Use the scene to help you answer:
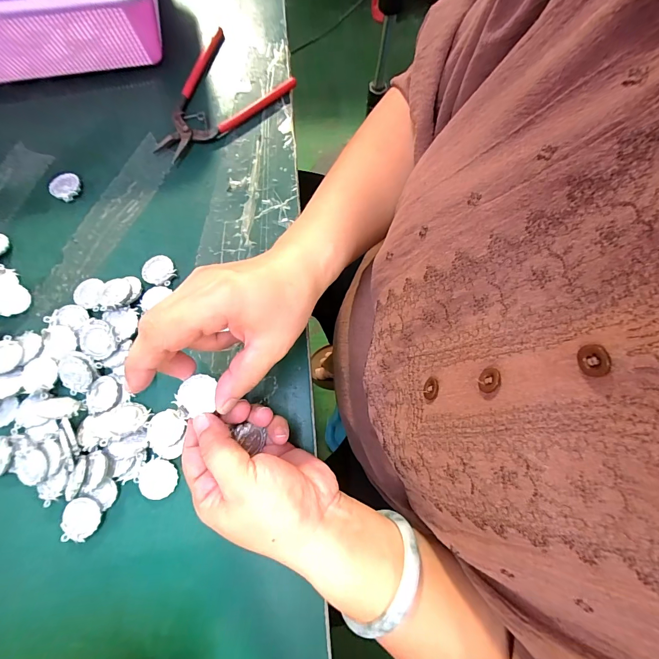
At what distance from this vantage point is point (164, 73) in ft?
1.19

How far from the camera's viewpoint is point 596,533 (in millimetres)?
127

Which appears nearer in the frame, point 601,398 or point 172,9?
point 601,398

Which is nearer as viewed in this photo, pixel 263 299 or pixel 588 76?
pixel 588 76

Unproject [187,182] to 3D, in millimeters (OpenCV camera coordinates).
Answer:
(-136, -140, 328)

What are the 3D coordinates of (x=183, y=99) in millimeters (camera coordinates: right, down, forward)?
(-147, -232, 345)

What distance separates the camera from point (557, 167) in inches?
5.79

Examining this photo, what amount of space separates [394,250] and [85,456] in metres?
0.27

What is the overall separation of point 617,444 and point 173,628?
0.969ft

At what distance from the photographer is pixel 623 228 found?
133 millimetres

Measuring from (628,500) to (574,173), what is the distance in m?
0.13

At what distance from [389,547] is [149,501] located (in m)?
0.18

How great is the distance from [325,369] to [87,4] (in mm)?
661

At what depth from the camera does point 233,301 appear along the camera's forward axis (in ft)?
0.63

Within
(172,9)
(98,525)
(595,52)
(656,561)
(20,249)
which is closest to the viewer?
(656,561)

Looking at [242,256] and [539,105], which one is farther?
[242,256]

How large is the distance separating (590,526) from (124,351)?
1.010 feet

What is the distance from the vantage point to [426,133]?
0.808 ft

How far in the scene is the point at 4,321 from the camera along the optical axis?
29.2cm

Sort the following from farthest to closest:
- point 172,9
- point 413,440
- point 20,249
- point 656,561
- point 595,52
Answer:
point 172,9 → point 20,249 → point 413,440 → point 595,52 → point 656,561

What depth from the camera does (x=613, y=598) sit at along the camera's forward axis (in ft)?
0.41

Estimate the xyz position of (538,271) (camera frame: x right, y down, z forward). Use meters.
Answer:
(0.097, -0.027, 0.158)

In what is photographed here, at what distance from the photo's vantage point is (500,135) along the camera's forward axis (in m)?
0.17
